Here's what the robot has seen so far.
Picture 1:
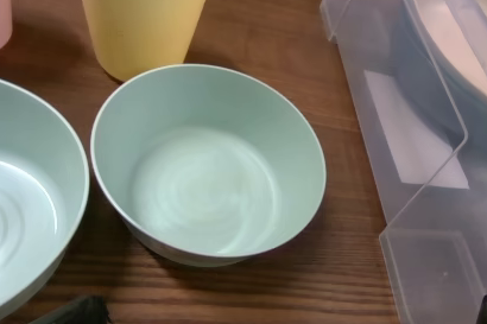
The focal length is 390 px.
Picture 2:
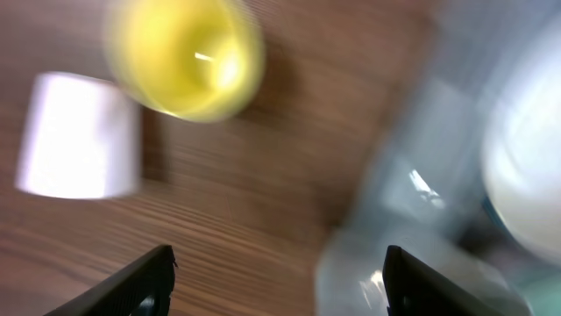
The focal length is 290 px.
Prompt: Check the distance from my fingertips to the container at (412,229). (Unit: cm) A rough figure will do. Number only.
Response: 24

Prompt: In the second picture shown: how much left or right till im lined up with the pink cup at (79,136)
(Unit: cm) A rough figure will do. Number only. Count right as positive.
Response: -15

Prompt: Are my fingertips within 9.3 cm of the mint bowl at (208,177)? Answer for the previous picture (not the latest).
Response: No

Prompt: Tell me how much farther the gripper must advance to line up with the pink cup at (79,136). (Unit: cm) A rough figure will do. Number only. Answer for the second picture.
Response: 13

